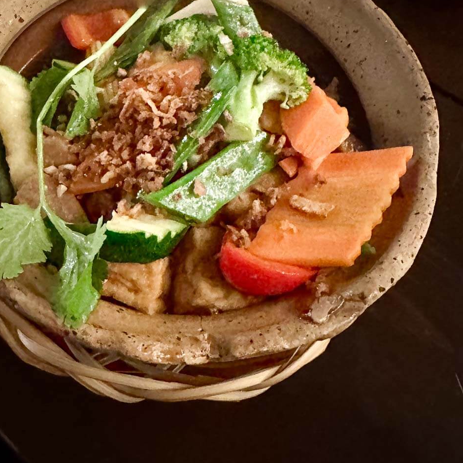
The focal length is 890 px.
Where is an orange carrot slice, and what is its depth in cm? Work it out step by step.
Position in the image: (346, 215)
Endpoints: (260, 257), (411, 148)
Apparent size = √((411 − 260)² + (257 − 148)²) = 186 px
Actual size ≈ 7.2 cm
Distance from the camera = focal length × actual size / apparent size = 890 × 7.2 / 186 = 34.5 cm
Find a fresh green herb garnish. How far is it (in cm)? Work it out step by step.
Position in the image: (35, 231)
Endpoints: (60, 313), (137, 10)
Apparent size = √((137 − 60)² + (313 − 10)²) = 313 px
Actual size ≈ 11.3 cm
Distance from the camera = focal length × actual size / apparent size = 890 × 11.3 / 313 = 32.1 cm
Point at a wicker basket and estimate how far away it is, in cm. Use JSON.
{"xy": [128, 370], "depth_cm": 34.1}
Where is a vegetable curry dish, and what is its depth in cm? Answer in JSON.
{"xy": [174, 162], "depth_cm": 34.9}
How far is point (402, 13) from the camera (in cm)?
51.4
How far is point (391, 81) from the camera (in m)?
0.395
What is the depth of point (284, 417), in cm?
35.6
